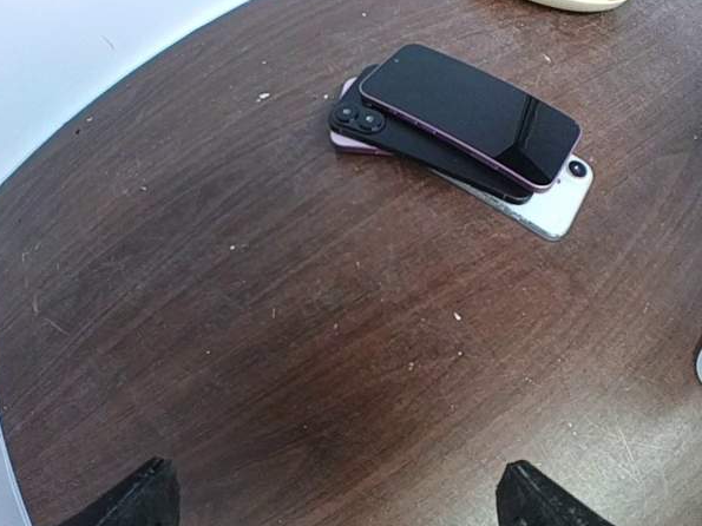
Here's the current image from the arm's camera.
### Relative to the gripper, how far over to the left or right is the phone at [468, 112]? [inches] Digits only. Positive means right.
3.3

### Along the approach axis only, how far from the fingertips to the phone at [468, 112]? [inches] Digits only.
7.7

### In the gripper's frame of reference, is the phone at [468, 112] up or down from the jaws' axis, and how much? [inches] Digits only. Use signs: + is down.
-3.6

